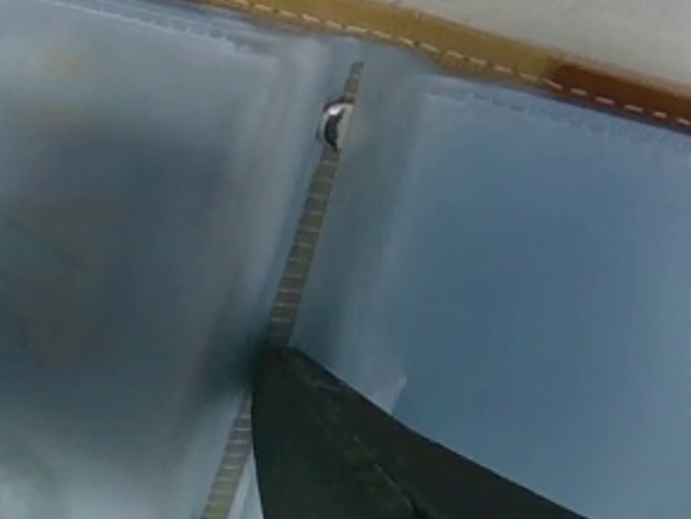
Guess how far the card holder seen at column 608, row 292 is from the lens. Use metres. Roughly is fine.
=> 0.15 metres.
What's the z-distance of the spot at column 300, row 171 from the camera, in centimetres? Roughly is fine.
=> 14 centimetres.
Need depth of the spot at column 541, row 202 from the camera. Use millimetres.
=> 141 millimetres.
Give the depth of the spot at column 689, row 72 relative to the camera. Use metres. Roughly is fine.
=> 0.14 metres.
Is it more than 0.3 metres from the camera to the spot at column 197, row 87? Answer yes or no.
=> No.
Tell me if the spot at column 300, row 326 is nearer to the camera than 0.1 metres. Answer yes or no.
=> No.
